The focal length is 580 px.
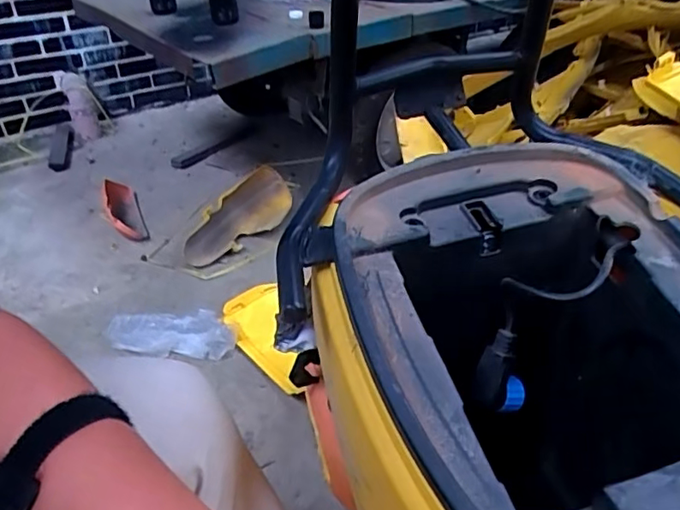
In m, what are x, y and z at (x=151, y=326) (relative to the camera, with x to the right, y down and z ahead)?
(-0.394, 0.149, 1.209)

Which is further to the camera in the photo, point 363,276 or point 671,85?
point 671,85

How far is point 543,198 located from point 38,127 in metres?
1.910

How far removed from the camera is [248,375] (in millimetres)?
1141

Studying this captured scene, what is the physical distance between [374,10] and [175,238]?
768mm

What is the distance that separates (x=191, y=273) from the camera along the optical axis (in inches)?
52.66

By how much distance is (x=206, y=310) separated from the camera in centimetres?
120.1

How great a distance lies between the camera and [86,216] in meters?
1.591

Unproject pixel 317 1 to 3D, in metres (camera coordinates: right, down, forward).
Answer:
(-0.051, -0.575, 1.310)

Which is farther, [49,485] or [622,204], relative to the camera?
[622,204]

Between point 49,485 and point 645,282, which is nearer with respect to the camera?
point 49,485

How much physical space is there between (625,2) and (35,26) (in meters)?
1.650

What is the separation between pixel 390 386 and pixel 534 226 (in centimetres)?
18.4

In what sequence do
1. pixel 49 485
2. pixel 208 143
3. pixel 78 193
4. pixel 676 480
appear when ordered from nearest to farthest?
pixel 49 485
pixel 676 480
pixel 78 193
pixel 208 143

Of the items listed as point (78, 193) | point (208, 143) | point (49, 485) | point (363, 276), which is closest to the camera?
point (49, 485)

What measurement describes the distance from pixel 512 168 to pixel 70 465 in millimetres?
374

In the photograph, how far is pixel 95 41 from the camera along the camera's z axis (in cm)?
183.2

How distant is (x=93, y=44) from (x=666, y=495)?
6.517 ft

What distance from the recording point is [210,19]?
1216mm

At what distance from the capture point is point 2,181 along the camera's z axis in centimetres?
176.3

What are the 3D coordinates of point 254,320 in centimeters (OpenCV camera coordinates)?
(-17.2, 13.3, 117.1)

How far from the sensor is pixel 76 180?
1.813m

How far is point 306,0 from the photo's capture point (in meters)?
1.350
